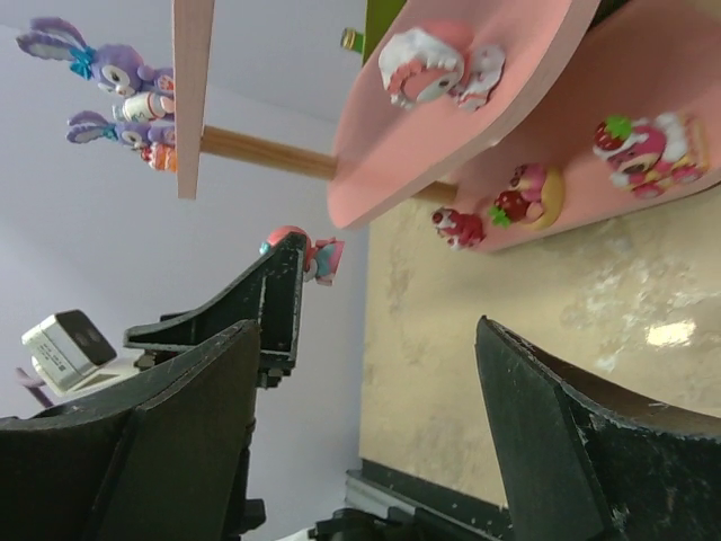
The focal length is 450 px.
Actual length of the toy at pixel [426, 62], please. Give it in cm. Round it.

7 centimeters

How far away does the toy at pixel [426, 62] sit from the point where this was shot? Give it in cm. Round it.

22 centimeters

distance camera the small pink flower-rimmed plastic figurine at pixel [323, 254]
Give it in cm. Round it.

31 centimeters

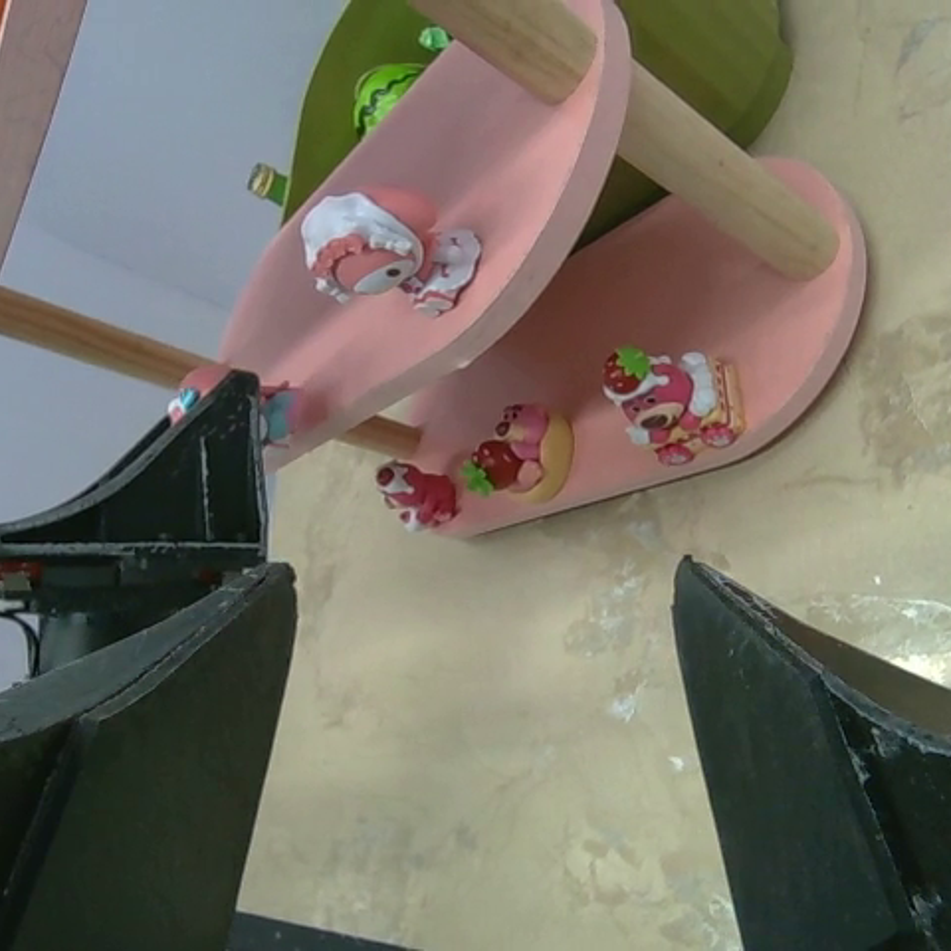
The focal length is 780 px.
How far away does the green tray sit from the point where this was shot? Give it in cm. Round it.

42 centimeters

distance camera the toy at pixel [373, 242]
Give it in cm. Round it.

27 centimeters

